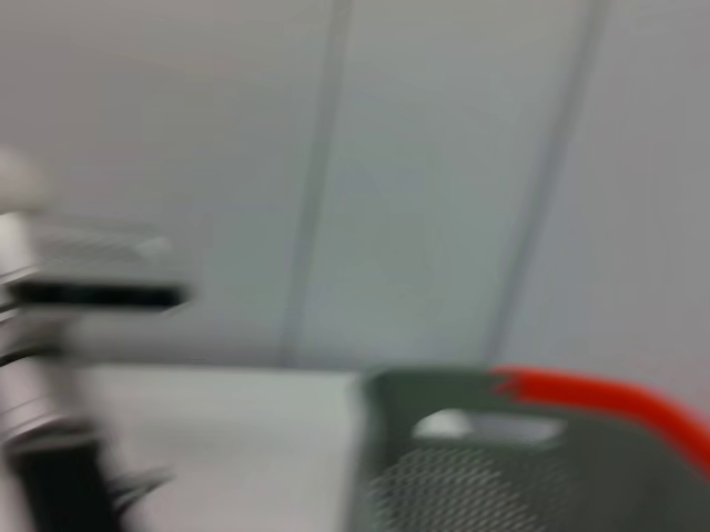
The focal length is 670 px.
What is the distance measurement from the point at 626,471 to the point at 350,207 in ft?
1.170

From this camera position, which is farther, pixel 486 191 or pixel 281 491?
pixel 486 191

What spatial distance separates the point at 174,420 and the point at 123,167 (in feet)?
0.811

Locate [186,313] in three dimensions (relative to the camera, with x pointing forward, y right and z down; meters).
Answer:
(0.726, -0.188, 0.046)

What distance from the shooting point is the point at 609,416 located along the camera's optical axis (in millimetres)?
513

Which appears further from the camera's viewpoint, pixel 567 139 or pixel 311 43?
pixel 567 139

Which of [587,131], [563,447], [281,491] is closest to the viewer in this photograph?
[563,447]

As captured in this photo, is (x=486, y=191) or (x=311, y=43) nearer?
(x=311, y=43)

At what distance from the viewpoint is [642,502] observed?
508 millimetres

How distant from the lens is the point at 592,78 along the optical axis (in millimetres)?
701

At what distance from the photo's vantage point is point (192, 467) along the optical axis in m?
0.603

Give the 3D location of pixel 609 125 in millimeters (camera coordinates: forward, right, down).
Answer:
(701, 256, -150)

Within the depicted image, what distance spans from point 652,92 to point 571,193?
126 millimetres

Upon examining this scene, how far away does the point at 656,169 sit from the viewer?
677 mm

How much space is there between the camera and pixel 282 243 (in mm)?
708

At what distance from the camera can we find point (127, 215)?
2.167 feet

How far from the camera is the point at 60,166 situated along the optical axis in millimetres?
625

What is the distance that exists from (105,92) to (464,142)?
1.124 feet

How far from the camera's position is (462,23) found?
2.098ft

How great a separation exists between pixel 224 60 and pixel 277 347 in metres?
0.326

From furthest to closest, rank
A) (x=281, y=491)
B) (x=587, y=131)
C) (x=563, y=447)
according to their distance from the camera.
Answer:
(x=587, y=131) > (x=281, y=491) > (x=563, y=447)

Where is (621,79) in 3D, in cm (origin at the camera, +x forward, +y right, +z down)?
(69.0, 26.4, -19.4)

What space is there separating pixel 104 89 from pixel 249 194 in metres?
0.160
